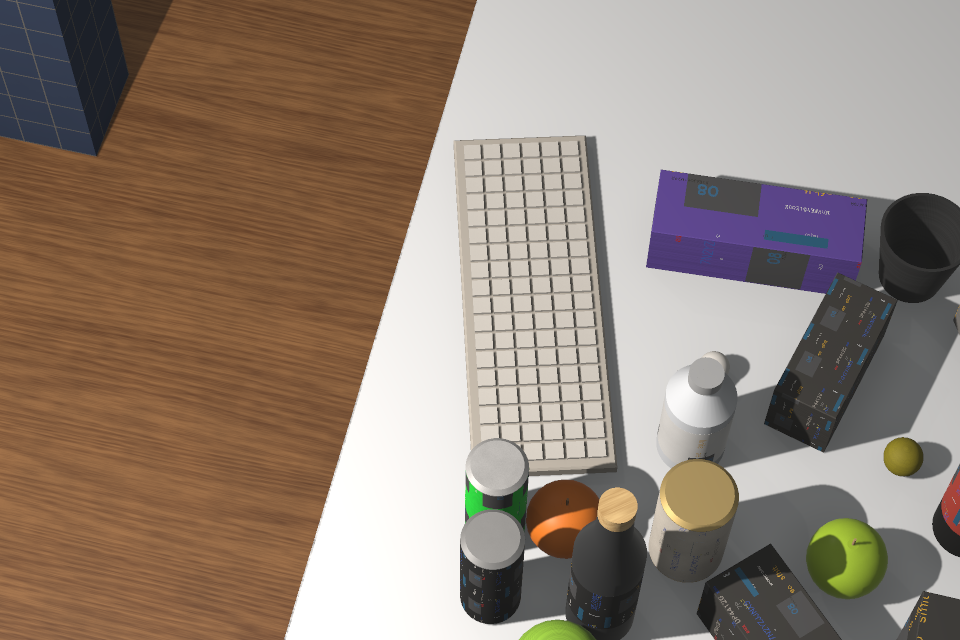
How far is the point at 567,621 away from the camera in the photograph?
67.25 inches

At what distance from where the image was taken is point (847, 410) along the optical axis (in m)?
1.869

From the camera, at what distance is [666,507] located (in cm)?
169.0

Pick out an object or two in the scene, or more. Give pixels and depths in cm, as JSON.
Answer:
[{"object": "bottle", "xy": [607, 568], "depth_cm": 162.3}, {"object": "can", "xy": [693, 520], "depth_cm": 168.2}]

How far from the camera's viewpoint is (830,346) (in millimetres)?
1821

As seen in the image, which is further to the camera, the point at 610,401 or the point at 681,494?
the point at 610,401

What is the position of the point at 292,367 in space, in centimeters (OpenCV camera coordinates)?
(-24.2, 6.1, 262.7)

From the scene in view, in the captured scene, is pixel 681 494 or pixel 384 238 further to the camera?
pixel 384 238

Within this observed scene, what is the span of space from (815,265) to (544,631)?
0.447 m

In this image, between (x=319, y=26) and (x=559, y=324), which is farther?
(x=319, y=26)

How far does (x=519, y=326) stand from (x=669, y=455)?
0.188m

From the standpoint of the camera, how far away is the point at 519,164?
197.5 cm

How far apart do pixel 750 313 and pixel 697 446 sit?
188mm

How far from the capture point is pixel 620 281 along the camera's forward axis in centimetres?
193.3

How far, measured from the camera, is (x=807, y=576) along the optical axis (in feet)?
5.873

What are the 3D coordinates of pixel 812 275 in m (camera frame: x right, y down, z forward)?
(0.310, -0.042, 1.902)

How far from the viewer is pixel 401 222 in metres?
2.735

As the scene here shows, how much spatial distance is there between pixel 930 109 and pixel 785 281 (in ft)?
0.859
